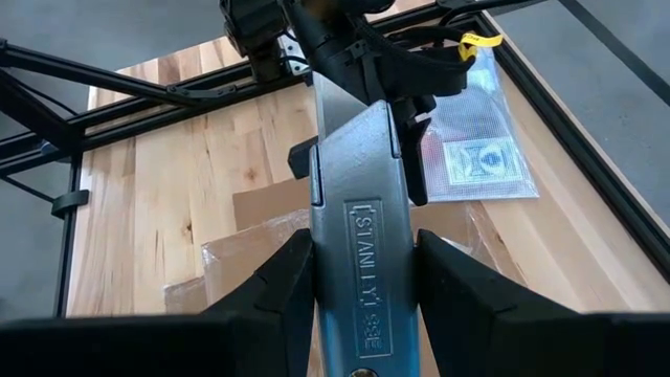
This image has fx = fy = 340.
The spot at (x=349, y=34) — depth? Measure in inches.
Somewhere near 9.9 in.
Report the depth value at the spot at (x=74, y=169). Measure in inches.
It's roughly 22.7 in from the lens.
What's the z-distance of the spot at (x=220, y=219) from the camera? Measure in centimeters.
About 49.4 cm.
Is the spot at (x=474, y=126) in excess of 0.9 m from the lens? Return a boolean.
False
